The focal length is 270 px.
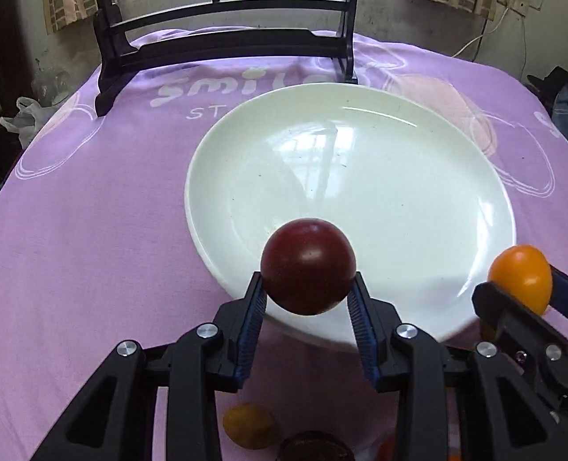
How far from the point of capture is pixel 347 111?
0.822ft

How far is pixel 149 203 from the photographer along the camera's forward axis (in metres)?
0.206

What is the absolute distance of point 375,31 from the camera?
741mm

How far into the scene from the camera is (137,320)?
157mm

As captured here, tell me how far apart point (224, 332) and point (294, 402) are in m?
0.086

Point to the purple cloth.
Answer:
(67, 254)

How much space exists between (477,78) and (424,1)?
0.605m

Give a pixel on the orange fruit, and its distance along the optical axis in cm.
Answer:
(521, 278), 7.9 cm

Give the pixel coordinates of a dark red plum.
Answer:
(308,266)

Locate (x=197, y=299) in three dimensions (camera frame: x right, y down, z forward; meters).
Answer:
(-0.056, 0.045, 0.167)

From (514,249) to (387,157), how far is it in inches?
6.27

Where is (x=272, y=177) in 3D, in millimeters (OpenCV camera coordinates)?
(-10, -42, 215)

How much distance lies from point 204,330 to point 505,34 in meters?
1.287

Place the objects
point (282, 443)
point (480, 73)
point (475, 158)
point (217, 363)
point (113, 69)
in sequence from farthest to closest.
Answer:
point (480, 73) > point (113, 69) > point (475, 158) > point (282, 443) > point (217, 363)

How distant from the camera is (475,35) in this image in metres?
0.627

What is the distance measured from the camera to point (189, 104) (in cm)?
27.6

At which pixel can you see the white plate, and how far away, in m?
(381, 170), 0.221 m

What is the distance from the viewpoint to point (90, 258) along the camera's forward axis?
6.99 inches

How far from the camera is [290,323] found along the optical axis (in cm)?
12.5

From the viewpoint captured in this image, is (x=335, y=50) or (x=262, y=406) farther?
(x=335, y=50)

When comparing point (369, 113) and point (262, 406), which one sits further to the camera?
point (369, 113)
